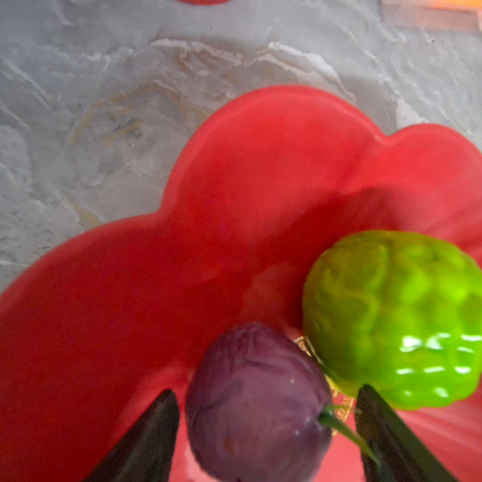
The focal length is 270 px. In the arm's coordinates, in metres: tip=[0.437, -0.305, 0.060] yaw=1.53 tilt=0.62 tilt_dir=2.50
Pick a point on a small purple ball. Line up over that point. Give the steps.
Small purple ball: pixel (255, 405)
Spot straight below the gripper: (264, 404)
Offset right in the picture ≈ -0.007 m
Offset up in the picture ≈ 0.006 m
Picture right, in the arm's axes = (cos(yaw), sin(yaw)) = (cos(1.53), sin(1.53)) = (0.041, 0.999)
Picture up, in the arm's axes = (-sin(yaw), cos(yaw)) = (-0.999, 0.041)
Move = offset right * picture right + offset up * picture up = -0.007 * (0.041, 0.999) + 0.006 * (-0.999, 0.041) = (-0.006, -0.007) m
Goal = tip + move = (0.437, -0.305) + (-0.006, -0.007) = (0.431, -0.312) m
Distance to move = sqrt((-0.006)^2 + (-0.007)^2) = 0.009 m
Lined up before the move (within 0.02 m)? 0.009 < 0.02, so yes
